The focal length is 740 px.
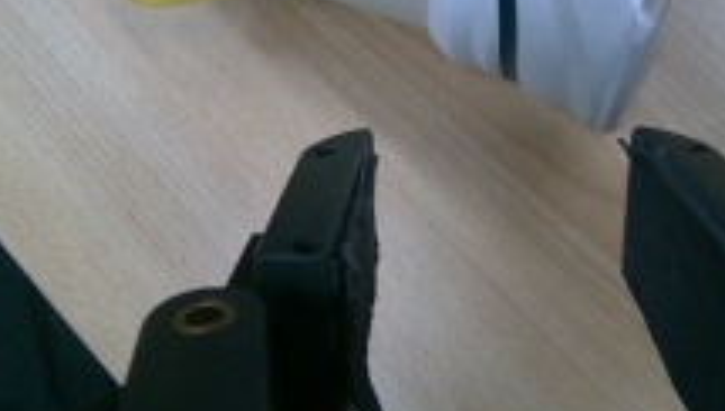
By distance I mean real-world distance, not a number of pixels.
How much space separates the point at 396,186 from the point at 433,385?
4.6 cm

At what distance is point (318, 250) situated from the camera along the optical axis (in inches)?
3.00

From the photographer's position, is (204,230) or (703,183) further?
(204,230)

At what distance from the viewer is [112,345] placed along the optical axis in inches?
7.51

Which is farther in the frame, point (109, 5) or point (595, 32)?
point (109, 5)

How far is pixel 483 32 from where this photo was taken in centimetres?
11.3

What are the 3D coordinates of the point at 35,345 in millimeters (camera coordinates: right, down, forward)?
(-111, 47, 270)

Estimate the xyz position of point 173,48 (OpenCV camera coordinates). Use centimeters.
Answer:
(-4.7, -3.9, 18.6)

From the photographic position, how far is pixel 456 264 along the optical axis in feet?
0.559

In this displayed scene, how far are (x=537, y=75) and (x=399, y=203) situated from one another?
0.066 meters

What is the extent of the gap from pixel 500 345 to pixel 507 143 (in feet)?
0.151

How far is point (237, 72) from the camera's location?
0.597 ft

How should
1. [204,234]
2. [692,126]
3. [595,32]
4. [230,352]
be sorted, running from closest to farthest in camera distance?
[230,352] < [595,32] < [692,126] < [204,234]

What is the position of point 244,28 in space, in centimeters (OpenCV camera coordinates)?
(-2.9, -4.4, 18.1)

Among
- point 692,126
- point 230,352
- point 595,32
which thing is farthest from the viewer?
point 692,126

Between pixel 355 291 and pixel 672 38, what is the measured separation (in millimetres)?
115

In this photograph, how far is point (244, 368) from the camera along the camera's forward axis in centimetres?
6.5

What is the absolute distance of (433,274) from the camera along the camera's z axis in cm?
17.2

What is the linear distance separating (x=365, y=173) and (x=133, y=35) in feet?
0.371

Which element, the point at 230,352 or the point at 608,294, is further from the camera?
the point at 608,294

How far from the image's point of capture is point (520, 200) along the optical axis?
0.166m

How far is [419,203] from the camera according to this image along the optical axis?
0.564 feet

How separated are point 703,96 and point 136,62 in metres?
0.137
